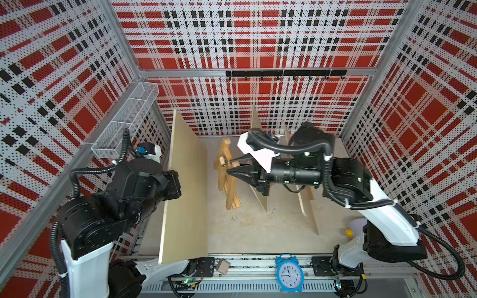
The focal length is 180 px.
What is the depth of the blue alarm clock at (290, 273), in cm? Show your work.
True size ~ 10.1 cm
Opposite edges: (277, 274), (303, 272)
Size in pixels = sqrt((303 - 277)**2 + (274 - 272)**2) = 26 px
Depth = focal length * true size / size in pixels = 180 * 10.1 / 26 = 69.9 cm
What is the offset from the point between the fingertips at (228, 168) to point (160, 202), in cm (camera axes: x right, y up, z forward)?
-15.8, -7.7, -1.2
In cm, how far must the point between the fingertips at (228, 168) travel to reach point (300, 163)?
17.9
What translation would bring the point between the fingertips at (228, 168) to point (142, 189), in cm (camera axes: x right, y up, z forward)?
-14.2, -2.8, -11.2
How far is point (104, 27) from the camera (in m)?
0.723
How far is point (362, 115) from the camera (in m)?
1.064
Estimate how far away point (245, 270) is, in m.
0.746
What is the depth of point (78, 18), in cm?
60.9
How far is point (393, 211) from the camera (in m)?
0.365
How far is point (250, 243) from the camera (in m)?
0.819
